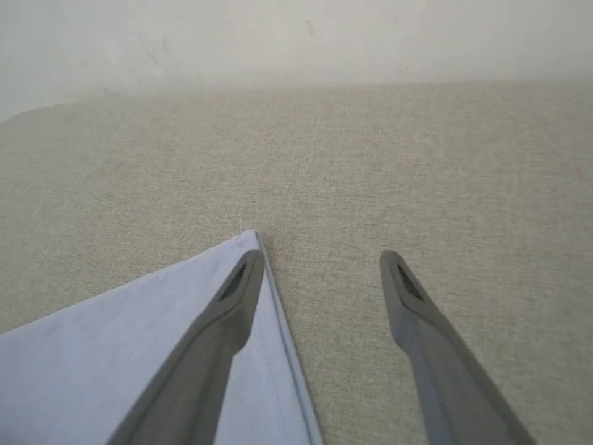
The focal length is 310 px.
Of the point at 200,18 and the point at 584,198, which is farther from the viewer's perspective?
the point at 200,18

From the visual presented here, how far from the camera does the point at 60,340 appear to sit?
8.68 inches

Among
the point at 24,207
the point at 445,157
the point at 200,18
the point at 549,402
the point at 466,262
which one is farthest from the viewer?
the point at 200,18

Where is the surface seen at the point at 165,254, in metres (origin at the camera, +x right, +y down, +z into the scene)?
(-0.097, 0.024, 0.235)

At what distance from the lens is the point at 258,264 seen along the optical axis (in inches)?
3.91

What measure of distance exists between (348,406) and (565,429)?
10.0cm

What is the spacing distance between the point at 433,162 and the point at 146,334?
0.756ft

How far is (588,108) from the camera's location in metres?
0.210

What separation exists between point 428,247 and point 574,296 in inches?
3.11

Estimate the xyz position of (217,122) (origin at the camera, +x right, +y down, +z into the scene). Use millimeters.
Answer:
(-79, -100, 312)

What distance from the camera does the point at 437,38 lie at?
362 mm

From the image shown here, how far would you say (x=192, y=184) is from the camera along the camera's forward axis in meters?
0.268

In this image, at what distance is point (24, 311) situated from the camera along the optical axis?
0.797 ft

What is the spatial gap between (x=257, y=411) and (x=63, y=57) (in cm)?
68.0

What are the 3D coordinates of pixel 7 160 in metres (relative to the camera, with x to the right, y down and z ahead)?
(-0.344, -0.074, 0.375)

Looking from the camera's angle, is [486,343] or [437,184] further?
[437,184]

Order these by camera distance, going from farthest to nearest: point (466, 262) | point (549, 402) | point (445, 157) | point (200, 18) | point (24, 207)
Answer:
point (200, 18) → point (24, 207) → point (445, 157) → point (466, 262) → point (549, 402)

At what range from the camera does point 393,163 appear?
0.224 meters

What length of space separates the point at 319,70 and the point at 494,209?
1.168 feet

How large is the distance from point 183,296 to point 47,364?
10.5cm

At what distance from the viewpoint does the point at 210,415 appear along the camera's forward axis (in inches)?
2.60

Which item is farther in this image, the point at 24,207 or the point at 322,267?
the point at 24,207

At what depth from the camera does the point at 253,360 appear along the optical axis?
177 mm
